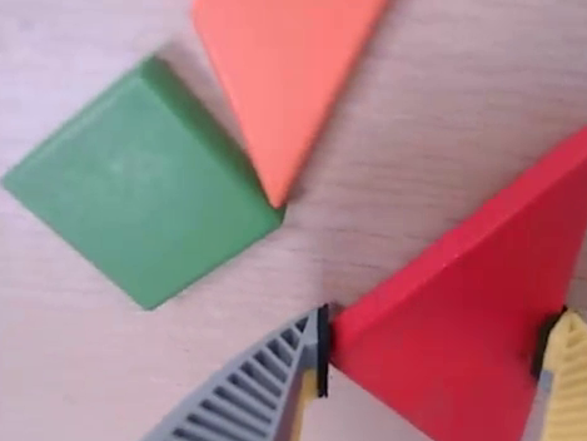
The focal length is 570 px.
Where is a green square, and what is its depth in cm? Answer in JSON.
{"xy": [140, 187], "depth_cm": 9.7}
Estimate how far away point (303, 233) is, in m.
0.109
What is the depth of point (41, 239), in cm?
11.0
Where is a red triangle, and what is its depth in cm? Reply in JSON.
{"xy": [471, 323], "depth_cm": 11.8}
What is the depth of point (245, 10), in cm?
8.8
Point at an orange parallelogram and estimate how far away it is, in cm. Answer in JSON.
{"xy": [297, 35], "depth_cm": 8.9}
